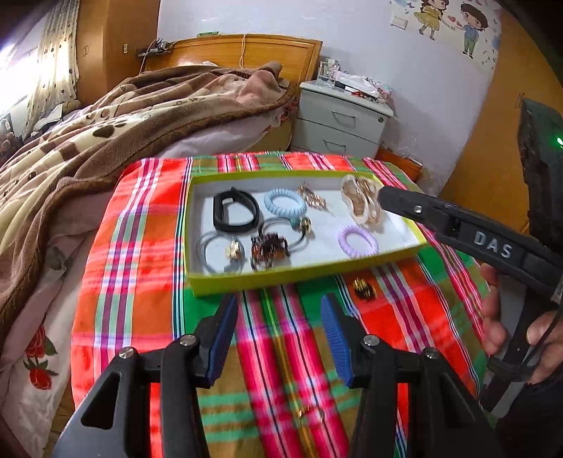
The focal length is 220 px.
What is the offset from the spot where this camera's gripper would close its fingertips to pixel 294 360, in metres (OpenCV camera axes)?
(0.014, 0.063, 0.029)

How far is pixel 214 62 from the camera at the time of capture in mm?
1033

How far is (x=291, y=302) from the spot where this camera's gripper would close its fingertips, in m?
0.070

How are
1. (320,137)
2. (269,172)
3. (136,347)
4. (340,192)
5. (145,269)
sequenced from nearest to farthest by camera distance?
1. (136,347)
2. (145,269)
3. (269,172)
4. (340,192)
5. (320,137)

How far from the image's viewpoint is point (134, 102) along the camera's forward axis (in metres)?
0.629

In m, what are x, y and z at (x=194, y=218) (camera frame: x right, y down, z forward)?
(-0.097, -0.028, 0.236)

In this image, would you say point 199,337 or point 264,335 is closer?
point 199,337

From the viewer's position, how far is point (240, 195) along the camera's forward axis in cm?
26.0

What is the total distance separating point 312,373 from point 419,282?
0.180m

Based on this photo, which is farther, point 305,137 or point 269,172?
point 305,137

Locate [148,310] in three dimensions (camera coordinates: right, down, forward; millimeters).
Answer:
(-118, 62, 163)

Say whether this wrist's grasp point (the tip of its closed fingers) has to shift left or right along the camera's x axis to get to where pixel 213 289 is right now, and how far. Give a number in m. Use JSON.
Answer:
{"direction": "left", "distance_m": 0.056}

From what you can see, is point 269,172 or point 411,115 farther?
point 411,115

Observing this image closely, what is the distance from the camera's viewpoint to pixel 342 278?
0.723 ft

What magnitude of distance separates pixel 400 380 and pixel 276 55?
1.431 meters

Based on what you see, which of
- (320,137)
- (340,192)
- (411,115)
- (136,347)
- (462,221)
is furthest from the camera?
(411,115)

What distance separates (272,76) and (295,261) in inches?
33.72

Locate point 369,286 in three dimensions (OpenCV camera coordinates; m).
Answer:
(0.093, 0.045, 0.205)

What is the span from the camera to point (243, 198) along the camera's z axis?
0.260 meters

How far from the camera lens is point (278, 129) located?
80.2 cm

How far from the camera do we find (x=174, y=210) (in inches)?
9.76

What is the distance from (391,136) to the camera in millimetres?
1003

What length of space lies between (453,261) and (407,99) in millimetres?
1189

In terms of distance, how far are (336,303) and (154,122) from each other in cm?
53.3

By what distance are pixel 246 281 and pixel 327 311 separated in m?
0.091

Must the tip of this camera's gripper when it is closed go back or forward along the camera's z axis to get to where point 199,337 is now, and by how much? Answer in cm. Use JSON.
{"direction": "back", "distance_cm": 5.2}

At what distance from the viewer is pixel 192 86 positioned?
0.770m
